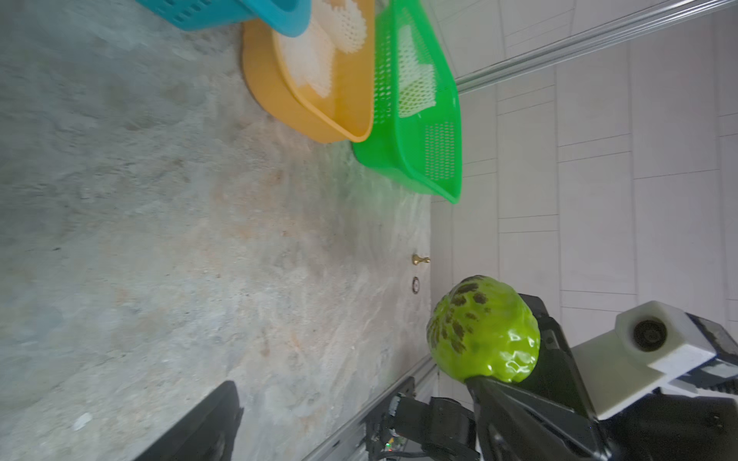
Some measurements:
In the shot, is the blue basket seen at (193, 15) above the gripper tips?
Yes.
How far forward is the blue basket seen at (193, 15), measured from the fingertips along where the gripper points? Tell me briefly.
Around 7 inches forward.
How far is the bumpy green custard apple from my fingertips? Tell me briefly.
Around 4 inches, I'd say.
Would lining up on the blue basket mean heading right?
No.
